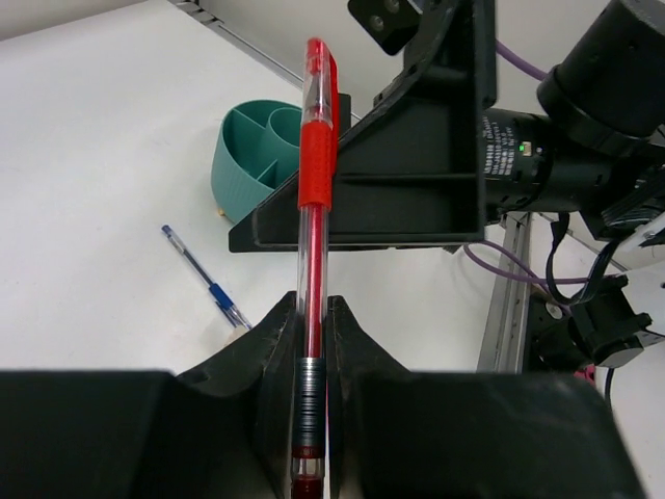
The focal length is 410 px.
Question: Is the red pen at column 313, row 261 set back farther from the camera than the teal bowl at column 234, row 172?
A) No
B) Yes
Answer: A)

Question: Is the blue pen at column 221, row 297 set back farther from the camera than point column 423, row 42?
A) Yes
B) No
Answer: A)

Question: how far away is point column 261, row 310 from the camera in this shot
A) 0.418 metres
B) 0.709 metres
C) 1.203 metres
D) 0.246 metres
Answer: A)

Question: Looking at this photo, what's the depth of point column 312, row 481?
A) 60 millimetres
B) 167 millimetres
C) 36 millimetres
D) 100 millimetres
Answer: D)

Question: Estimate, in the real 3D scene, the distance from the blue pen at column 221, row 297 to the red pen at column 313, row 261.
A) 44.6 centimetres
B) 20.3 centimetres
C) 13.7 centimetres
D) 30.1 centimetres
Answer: D)

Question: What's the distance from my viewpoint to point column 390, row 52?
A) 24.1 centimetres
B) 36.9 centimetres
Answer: A)

